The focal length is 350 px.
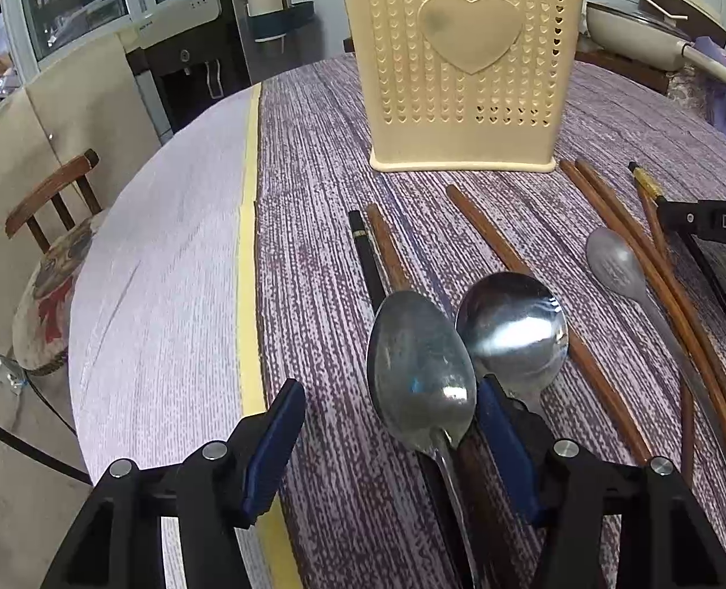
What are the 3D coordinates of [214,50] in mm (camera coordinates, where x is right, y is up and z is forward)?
(-345, 540, 581)

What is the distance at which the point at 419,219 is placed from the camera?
186mm

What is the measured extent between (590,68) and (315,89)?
450 millimetres

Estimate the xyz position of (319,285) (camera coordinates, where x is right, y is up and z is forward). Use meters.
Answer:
(-0.021, 0.004, 0.166)

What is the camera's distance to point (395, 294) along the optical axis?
121 mm

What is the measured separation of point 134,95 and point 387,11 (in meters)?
0.900

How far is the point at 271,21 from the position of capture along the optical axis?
0.558m

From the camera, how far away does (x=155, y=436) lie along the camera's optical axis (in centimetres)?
12.6

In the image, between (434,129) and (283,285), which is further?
(434,129)

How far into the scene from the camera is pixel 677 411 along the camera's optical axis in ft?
0.305

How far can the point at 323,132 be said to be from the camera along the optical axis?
0.280 metres

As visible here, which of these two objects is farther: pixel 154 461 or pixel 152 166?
pixel 152 166

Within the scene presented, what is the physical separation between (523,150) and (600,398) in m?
0.163

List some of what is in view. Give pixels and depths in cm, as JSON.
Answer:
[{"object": "shinier spoon", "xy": [514, 326], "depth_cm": 11.3}, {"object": "tarnished spoon", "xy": [420, 366], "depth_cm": 10.3}, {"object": "black chopstick", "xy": [367, 258], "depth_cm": 17.1}]

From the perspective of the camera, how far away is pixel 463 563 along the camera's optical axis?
0.083 meters

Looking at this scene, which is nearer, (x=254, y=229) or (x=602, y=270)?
(x=602, y=270)

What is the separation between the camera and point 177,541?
0.312ft

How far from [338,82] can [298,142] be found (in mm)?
172
